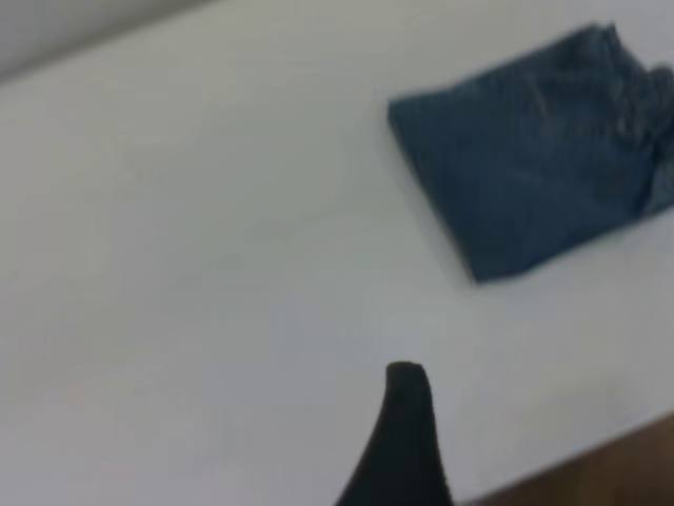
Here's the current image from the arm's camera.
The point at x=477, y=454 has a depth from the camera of 0.532 metres.
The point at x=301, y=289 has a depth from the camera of 0.608 metres.
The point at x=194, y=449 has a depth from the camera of 0.551 metres.
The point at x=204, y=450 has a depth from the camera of 0.549 metres.
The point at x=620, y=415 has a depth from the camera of 0.541 metres.
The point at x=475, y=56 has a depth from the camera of 0.715 metres.
